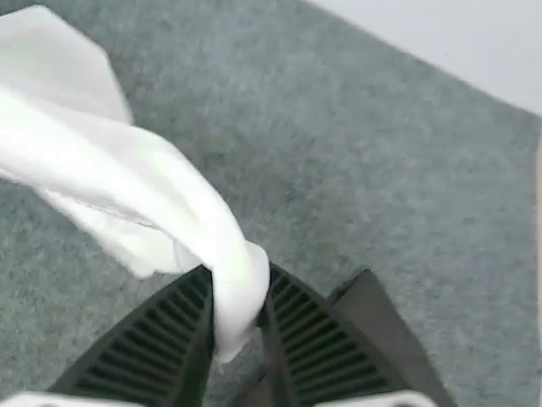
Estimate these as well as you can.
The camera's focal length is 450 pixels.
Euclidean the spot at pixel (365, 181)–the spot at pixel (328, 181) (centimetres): 4
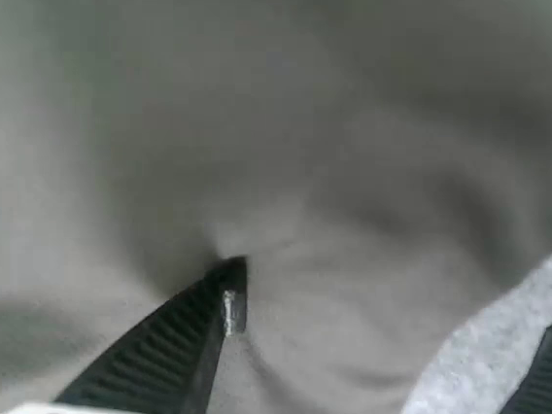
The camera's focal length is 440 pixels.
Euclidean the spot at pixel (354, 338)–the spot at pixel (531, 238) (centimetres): 6
